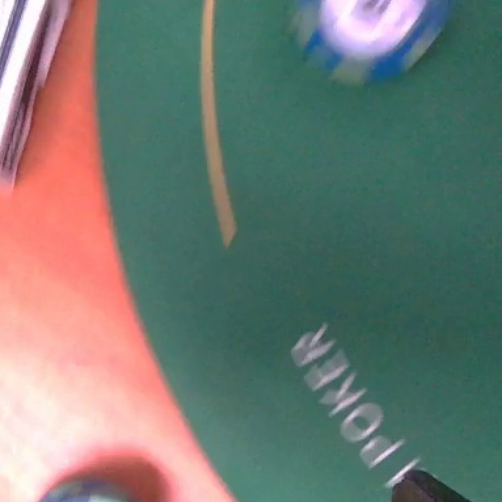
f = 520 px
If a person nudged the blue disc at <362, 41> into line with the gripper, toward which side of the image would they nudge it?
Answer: Left.
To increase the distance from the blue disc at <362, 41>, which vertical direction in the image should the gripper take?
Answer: Down.
